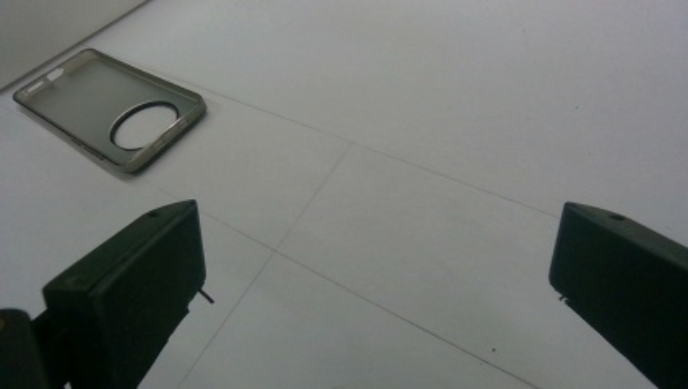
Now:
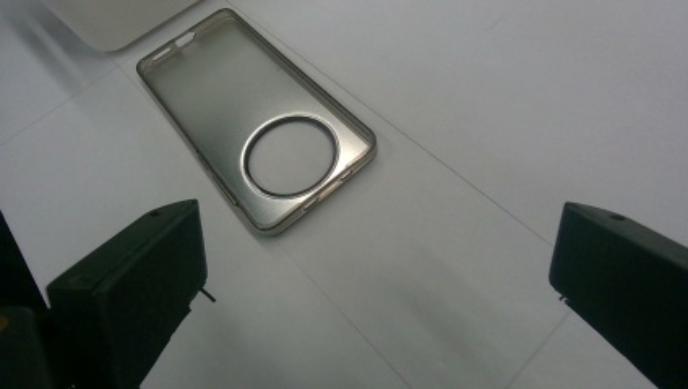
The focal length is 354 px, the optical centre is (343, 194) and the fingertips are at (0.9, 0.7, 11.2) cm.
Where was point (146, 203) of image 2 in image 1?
[31, 183]
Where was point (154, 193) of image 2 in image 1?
[37, 175]
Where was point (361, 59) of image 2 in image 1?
[193, 61]
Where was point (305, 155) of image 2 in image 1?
[156, 123]
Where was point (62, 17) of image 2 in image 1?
out of view
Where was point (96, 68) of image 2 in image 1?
out of view
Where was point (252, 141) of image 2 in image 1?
[116, 125]
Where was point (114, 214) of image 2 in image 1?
[0, 196]
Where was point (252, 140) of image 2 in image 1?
[115, 124]
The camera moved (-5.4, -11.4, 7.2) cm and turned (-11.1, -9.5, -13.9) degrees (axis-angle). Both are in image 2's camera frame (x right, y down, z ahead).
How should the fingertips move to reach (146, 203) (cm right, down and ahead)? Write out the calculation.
Match in image 1: (31, 183)
Lens distortion: small
Corrected for the turn = (31, 183) rotated by (11.1, 9.5, 13.9) degrees = (130, 56)
Parallax in y = 56 - 203 = -147 px
Pixels from centre = 56 - 194 = -138 px
Depth = (focal length * move down - pixels from centre * move ahead) / parallax = (354 * (-11.4) - (-138) * 7.2) / (-147) = (-4035.6 - (-993.6)) / (-147) = -3042 / (-147) = 20.7 cm
Right of the camera = (x - centre x) * depth / focal length = (146 - 343) * 20.7 / 354 = -11.5 cm
Down from the camera = (y - centre y) * depth / focal length = (203 - 194) * 20.7 / 354 = 0.5 cm
From the fingertips = (right, down, depth) - fingertips = (-11.5, 0.5, 20.7) - (0.9, 0.7, 11.2) = (-12.4, -0.2, 9.5) cm
Between the fingers? no
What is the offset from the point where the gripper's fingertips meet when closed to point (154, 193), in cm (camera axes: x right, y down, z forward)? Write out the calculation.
Match in image 1: (37, 175)
Lens distortion: small
Corrected for the turn = (37, 175) rotated by (11.1, 9.5, 13.9) degrees = (136, 49)
Parallax in y = 49 - 193 = -144 px
Pixels from centre = 49 - 194 = -145 px
Depth = (focal length * move down - pixels from centre * move ahead) / parallax = (354 * (-11.4) - (-145) * 7.2) / (-144) = (-4035.6 - (-1044)) / (-144) = -2991.6 / (-144) = 20.8 cm
Right of the camera = (x - centre x) * depth / focal length = (154 - 343) * 20.8 / 354 = -11.1 cm
Down from the camera = (y - centre y) * depth / focal length = (193 - 194) * 20.8 / 354 = -0.1 cm
From the fingertips = (right, down, depth) - fingertips = (-11.1, -0.1, 20.8) - (0.9, 0.7, 11.2) = (-12.0, -0.8, 9.6) cm
Between the fingers? no
